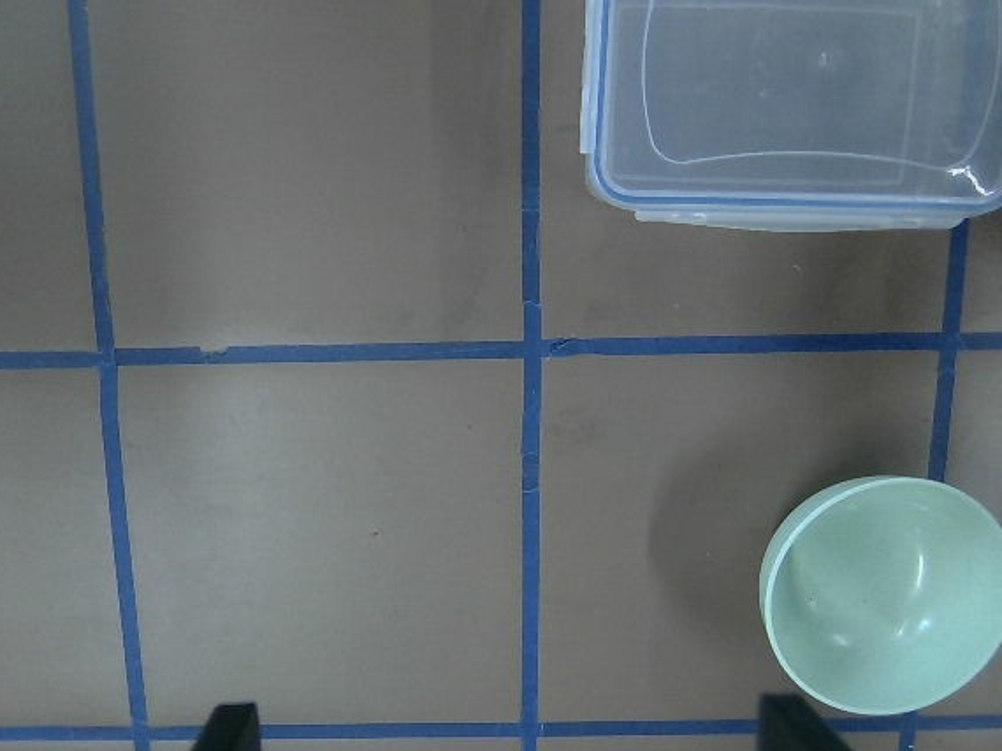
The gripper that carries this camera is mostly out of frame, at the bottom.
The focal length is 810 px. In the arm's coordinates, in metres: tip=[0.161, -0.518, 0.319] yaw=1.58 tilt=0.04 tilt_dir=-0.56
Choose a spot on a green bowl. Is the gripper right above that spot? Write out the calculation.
Green bowl: pixel (883, 567)
Where the gripper would land: (477, 450)
Error right in the image ~ 0.241 m
Error up in the image ~ -0.074 m
Image right, in the arm's axes = (cos(yaw), sin(yaw)) = (cos(1.58), sin(1.58)) = (-0.009, 1.000)
Image up, in the arm's axes = (-sin(yaw), cos(yaw)) = (-1.000, -0.009)
Move = error right * image right + error up * image up = 0.241 * (-0.009, 1.000) + (-0.074) * (-1.000, -0.009) = (0.072, 0.242) m
Goal = tip + move = (0.161, -0.518) + (0.072, 0.242) = (0.233, -0.276) m
Length of the move = sqrt(0.072**2 + 0.242**2) = 0.252 m
Lined up (within 0.02 m)? 0.252 >= 0.02, so no
